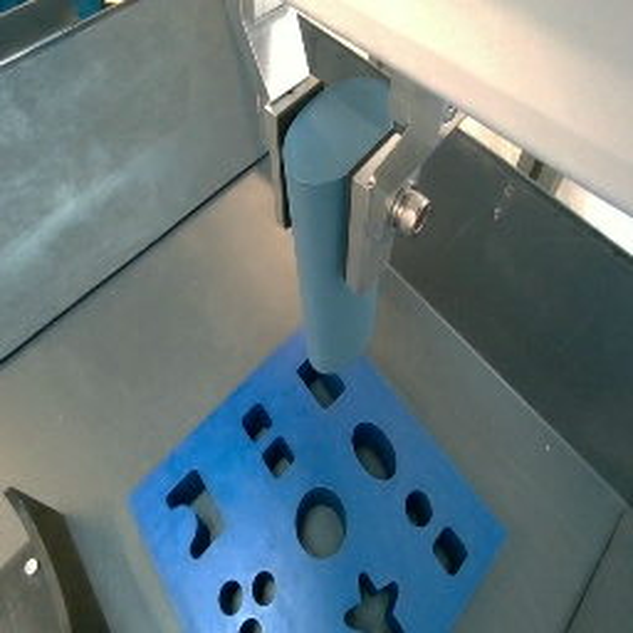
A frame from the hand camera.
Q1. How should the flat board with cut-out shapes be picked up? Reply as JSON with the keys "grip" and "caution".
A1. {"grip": "hold it by its outer edges", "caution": "keep it level and avoid catching the jaws in the holes"}

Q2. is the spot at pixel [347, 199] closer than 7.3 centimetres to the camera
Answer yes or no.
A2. No

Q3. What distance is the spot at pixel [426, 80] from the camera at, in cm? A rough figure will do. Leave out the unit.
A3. 7

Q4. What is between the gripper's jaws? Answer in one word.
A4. Cylinder

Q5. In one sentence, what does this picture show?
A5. A metal gripper holds a blue-grey cylinder above a blue board with holes of various shapes, inside a grey metal work area.

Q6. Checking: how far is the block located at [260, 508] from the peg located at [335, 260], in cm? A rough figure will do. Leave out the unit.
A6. 23

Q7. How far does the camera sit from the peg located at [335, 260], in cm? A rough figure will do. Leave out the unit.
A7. 14

